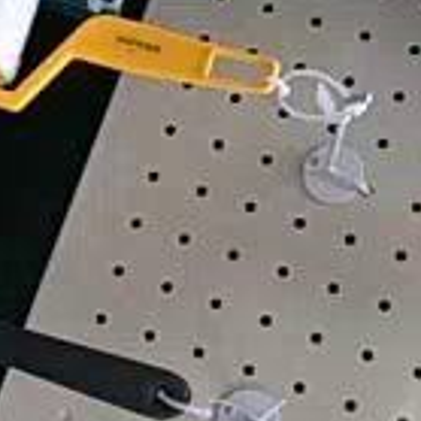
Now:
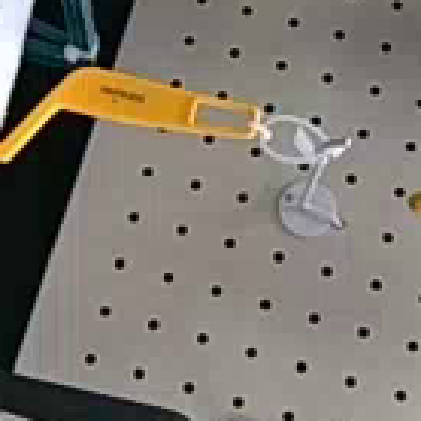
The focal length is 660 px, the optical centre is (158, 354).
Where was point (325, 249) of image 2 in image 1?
[350, 217]
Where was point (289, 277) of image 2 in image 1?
[310, 244]
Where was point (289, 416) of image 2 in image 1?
[300, 387]
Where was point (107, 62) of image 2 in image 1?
[134, 13]
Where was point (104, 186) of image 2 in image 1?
[125, 143]
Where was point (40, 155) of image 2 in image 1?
[66, 112]
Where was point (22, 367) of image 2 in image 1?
[33, 323]
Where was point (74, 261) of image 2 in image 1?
[90, 219]
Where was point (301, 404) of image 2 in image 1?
[313, 376]
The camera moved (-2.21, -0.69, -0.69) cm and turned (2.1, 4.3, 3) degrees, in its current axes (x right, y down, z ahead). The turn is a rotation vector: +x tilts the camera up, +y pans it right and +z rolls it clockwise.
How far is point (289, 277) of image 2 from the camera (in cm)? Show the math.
In image 1: (310, 244)
Lens distortion: small
Corrected for the turn = (310, 244) rotated by (-2.1, -4.3, -3) degrees = (253, 264)
Shift in x = 253 - 289 = -36 px
Pixels from centre = 253 - 158 = 95 px
Depth = (focal length * move right - pixels from centre * move ahead) / shift = (660 * (-2.21) - 95 * (-0.69)) / (-36) = (-1458.6 - (-65.55)) / (-36) = -1393.05 / (-36) = 38.7 cm
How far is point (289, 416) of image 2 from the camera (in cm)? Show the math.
In image 1: (300, 387)
Lens distortion: small
Corrected for the turn = (300, 387) rotated by (-2.1, -4.3, -3) degrees = (251, 405)
Shift in x = 251 - 289 = -38 px
Pixels from centre = 251 - 158 = 93 px
Depth = (focal length * move right - pixels from centre * move ahead) / shift = (660 * (-2.21) - 93 * (-0.69)) / (-38) = (-1458.6 - (-64.17)) / (-38) = -1394.43 / (-38) = 36.7 cm
